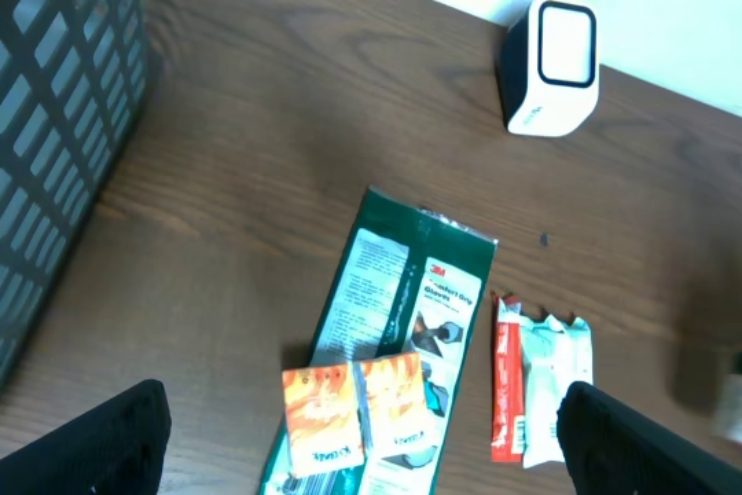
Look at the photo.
[request] Would rotating the camera to the left push the red packet seen at (509, 426) further from the centre of view?
a) yes b) no
[reply] a
[request] If the left side of the image is trimmed away right up to the gripper, is the red packet seen at (509, 426) removed?
a) yes b) no
[reply] b
